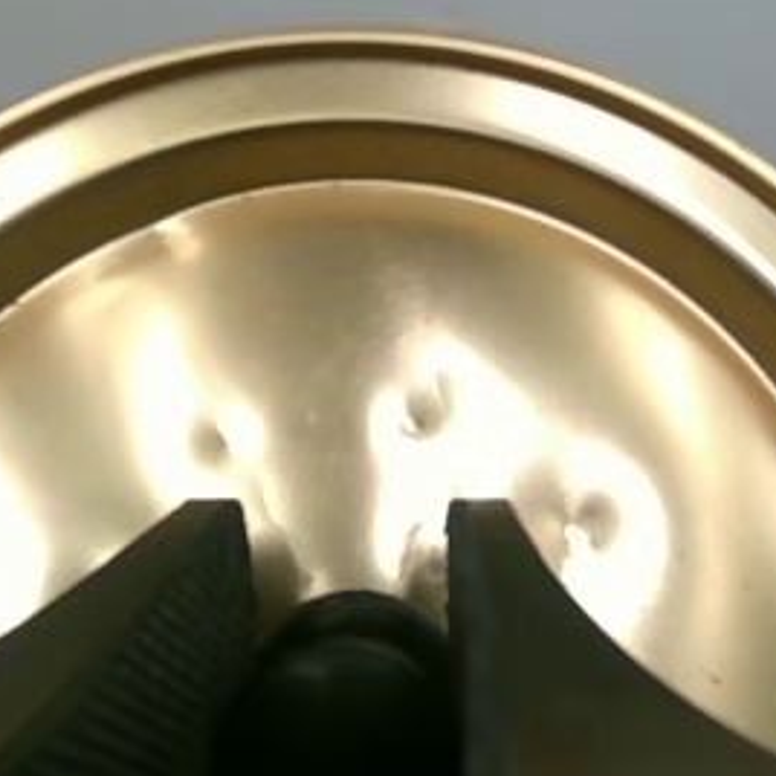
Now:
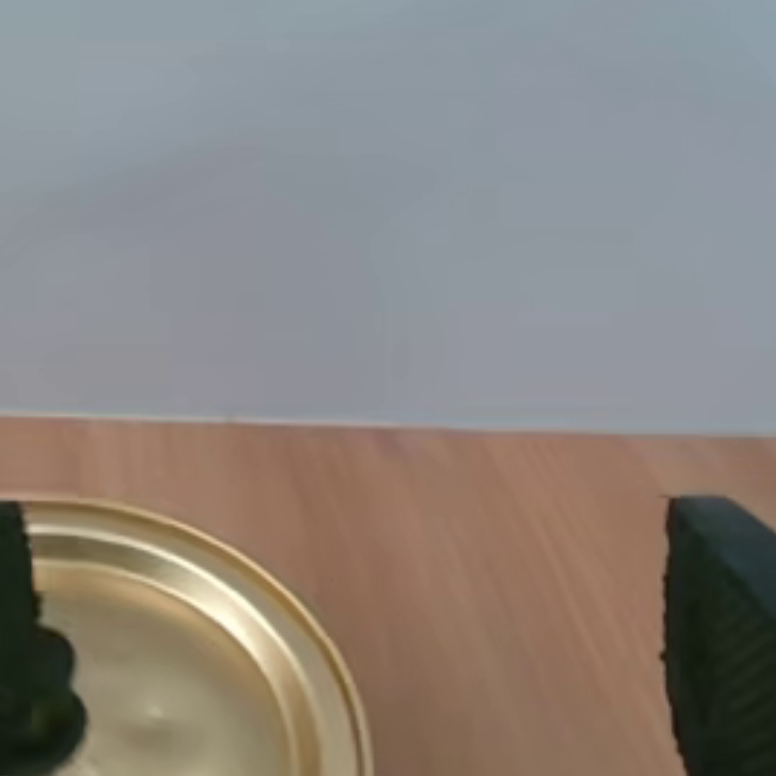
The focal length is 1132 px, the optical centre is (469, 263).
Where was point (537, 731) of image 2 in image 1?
out of view
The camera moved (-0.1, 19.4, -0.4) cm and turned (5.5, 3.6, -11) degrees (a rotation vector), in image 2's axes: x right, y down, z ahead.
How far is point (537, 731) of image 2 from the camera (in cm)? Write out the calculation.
Match in image 1: out of view, so can't triangulate
Depth by eye ~ 39.9 cm
